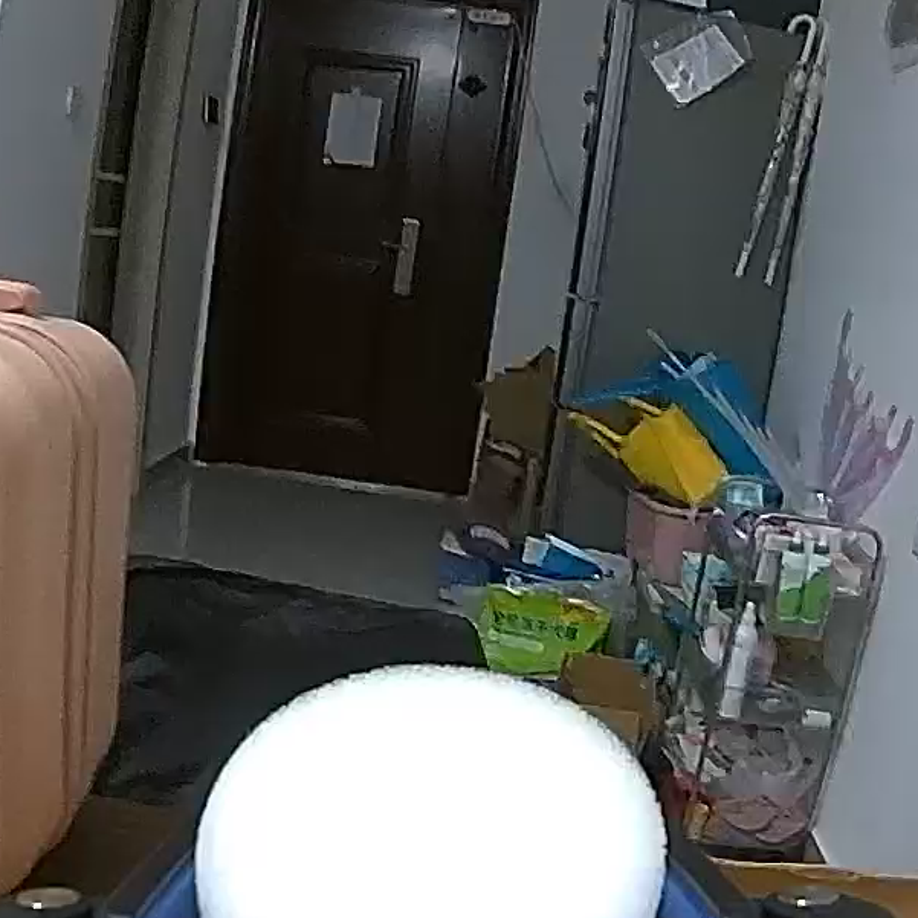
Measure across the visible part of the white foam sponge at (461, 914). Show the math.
Actual span ≈ 5.1 cm
Endpoints: (199, 914), (657, 914)
Span in pixels = 657 − 199 = 458 px
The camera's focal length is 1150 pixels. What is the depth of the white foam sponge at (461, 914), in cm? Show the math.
Depth = focal length × actual span ÷ span in pixels = 1150 × 5.1 ÷ 458 = 12.8 cm
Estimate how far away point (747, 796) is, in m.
2.069
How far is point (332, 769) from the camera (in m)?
0.130
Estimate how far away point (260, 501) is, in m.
4.404
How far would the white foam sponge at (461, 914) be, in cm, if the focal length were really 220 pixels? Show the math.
Depth = focal length × actual span ÷ span in pixels = 220 × 5.1 ÷ 458 = 2.4 cm
